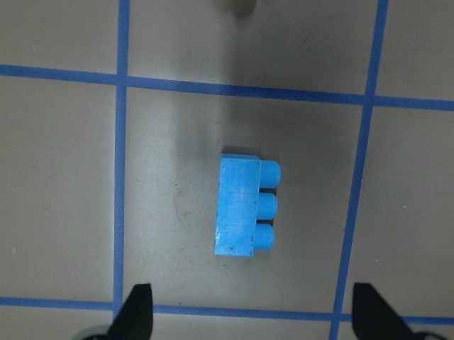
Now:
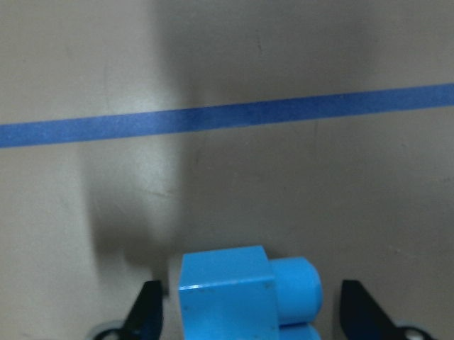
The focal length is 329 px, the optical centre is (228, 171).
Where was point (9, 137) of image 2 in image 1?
[154, 85]
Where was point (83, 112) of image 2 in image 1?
[189, 79]
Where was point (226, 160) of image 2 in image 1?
[248, 112]
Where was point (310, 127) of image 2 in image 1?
[288, 103]
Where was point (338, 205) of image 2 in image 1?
[296, 142]
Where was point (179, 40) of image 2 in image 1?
[237, 55]
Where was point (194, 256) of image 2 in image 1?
[226, 153]
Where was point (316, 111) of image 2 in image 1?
[292, 96]
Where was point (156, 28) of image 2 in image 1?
[228, 48]
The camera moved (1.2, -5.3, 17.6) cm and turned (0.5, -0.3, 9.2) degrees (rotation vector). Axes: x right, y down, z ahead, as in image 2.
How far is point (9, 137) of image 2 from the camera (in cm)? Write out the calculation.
Same point in image 1: (154, 85)
Lens distortion: small
With the camera's turn undone = (154, 85) rotated by (-0.5, 0.3, -9.2) degrees = (143, 101)
Disparity in x = 143 - 9 = 134 px
Pixels from centre = 143 - 228 = -85 px
Depth = (focal length × move right - pixels from centre × move ahead) / disparity = (329 × 1.2 - (-85) × 17.6) / 134 = (394.8 - (-1496)) / 134 = 1890.8 / 134 = 14.1 cm
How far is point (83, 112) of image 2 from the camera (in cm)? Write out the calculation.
Same point in image 1: (189, 79)
Lens distortion: small
With the camera's turn undone = (189, 79) rotated by (-0.5, 0.3, -9.2) degrees = (177, 89)
Disparity in x = 177 - 83 = 94 px
Pixels from centre = 177 - 228 = -51 px
Depth = (focal length × move right - pixels from centre × move ahead) / disparity = (329 × 1.2 - (-51) × 17.6) / 94 = (394.8 - (-897.6)) / 94 = 1292.4 / 94 = 13.7 cm
